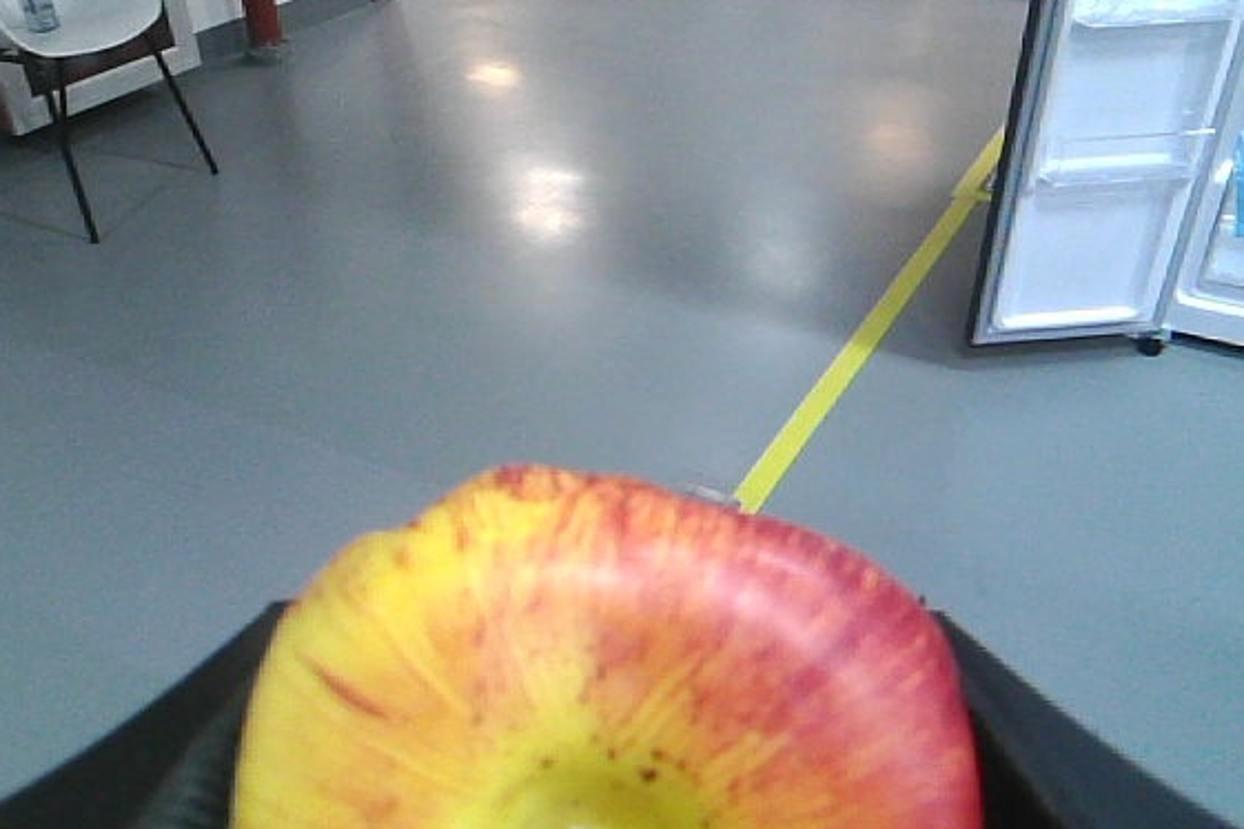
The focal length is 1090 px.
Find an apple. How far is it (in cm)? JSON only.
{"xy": [637, 646], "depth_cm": 8.9}
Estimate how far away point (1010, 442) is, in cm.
197.1
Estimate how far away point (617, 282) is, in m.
2.51
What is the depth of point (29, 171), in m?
3.10
